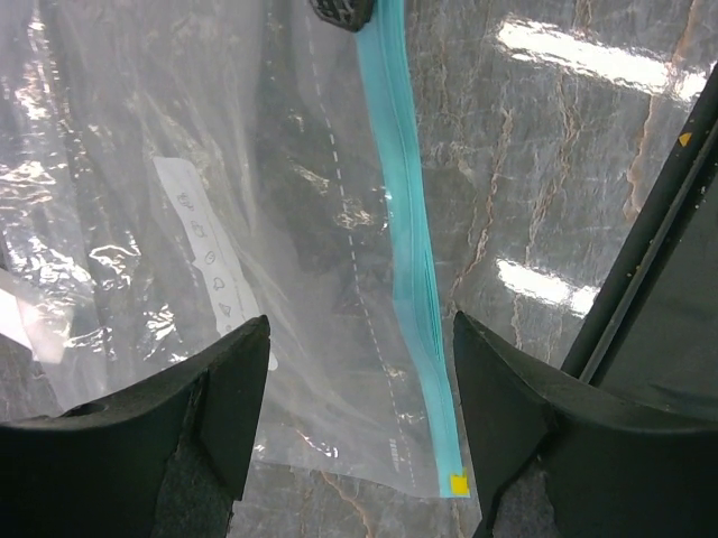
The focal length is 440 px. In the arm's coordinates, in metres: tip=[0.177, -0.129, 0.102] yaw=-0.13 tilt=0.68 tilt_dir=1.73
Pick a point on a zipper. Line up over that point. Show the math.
Zipper: pixel (410, 258)
Where the gripper would land: (399, 266)
Error right in the picture ≈ 0.005 m
Error up in the picture ≈ 0.005 m
Picture right, in the arm's axes = (cos(yaw), sin(yaw)) = (cos(-0.13), sin(-0.13)) = (0.992, -0.130)
Picture up, in the arm's axes = (-sin(yaw), cos(yaw)) = (0.130, 0.992)
Move = error right * picture right + error up * picture up = 0.005 * (0.992, -0.130) + 0.005 * (0.130, 0.992) = (0.006, 0.004) m
New position = tip + move = (0.177, -0.129) + (0.006, 0.004) = (0.183, -0.125) m
Distance to move = sqrt(0.006^2 + 0.004^2) = 0.007 m
Lined up before moving (within 0.02 m)? 0.007 < 0.02, so yes
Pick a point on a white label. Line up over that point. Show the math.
White label: pixel (208, 263)
Where the gripper would land: (399, 266)
Error right in the picture ≈ -0.113 m
Error up in the picture ≈ -0.003 m
Picture right, in the arm's axes = (cos(yaw), sin(yaw)) = (cos(-0.13), sin(-0.13)) = (0.992, -0.130)
Picture up, in the arm's axes = (-sin(yaw), cos(yaw)) = (0.130, 0.992)
Move = error right * picture right + error up * picture up = -0.113 * (0.992, -0.130) + (-0.003) * (0.130, 0.992) = (-0.112, 0.012) m
New position = tip + move = (0.177, -0.129) + (-0.112, 0.012) = (0.065, -0.117) m
Distance to move = sqrt((-0.112)^2 + 0.012^2) = 0.113 m
Lined up before moving (within 0.02 m)? 0.113 >= 0.02, so no
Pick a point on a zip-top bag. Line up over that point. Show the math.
Zip-top bag: pixel (203, 224)
Where the gripper would land: (399, 266)
Error right in the picture ≈ -0.112 m
Error up in the picture ≈ 0.020 m
Picture right, in the arm's axes = (cos(yaw), sin(yaw)) = (cos(-0.13), sin(-0.13)) = (0.992, -0.130)
Picture up, in the arm's axes = (-sin(yaw), cos(yaw)) = (0.130, 0.992)
Move = error right * picture right + error up * picture up = -0.112 * (0.992, -0.130) + 0.020 * (0.130, 0.992) = (-0.109, 0.034) m
New position = tip + move = (0.177, -0.129) + (-0.109, 0.034) = (0.068, -0.095) m
Distance to move = sqrt((-0.109)^2 + 0.034^2) = 0.114 m
Lined up before moving (within 0.02 m)? 0.114 >= 0.02, so no
